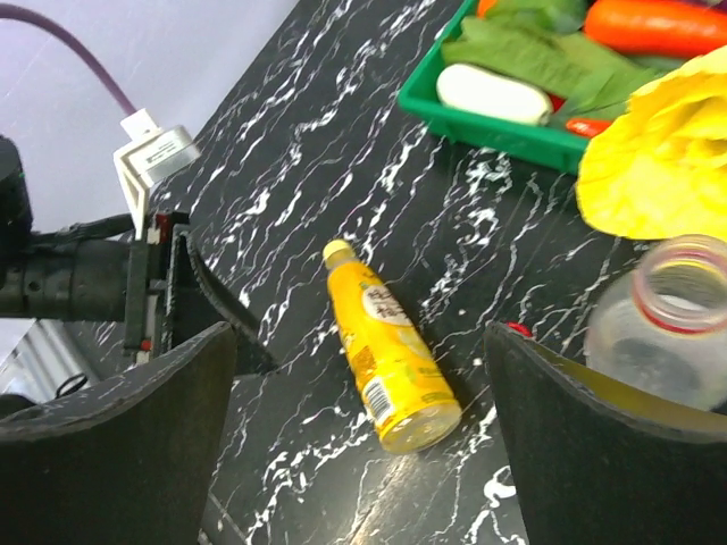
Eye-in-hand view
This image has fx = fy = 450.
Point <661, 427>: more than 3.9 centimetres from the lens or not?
yes
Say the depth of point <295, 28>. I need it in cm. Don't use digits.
seventy-four centimetres
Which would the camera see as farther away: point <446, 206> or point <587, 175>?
point <446, 206>
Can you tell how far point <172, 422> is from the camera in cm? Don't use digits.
ten centimetres
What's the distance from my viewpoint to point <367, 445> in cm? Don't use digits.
forty centimetres
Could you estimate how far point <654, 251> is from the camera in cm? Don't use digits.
fifteen centimetres
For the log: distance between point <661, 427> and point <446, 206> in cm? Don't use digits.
forty-one centimetres
